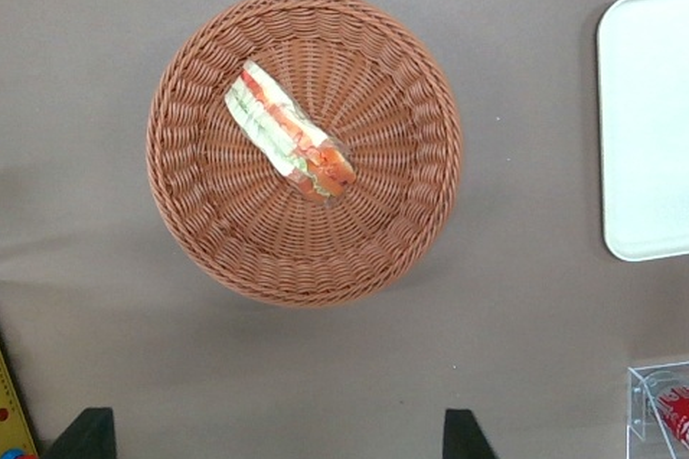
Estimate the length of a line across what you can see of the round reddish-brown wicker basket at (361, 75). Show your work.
True size ≈ 29.2 cm
Opposite edges: (147, 147), (460, 147)
Apparent size = 460 - 147 = 313 px
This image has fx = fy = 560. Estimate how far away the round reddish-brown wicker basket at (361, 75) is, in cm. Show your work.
Depth = focal length × true size / apparent size = 560 × 29.2 / 313 = 52.2 cm
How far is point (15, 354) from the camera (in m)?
0.636
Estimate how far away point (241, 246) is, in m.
0.579
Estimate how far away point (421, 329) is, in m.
0.624
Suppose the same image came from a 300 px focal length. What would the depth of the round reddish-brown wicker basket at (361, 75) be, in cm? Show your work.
Depth = focal length × true size / apparent size = 300 × 29.2 / 313 = 28.0 cm
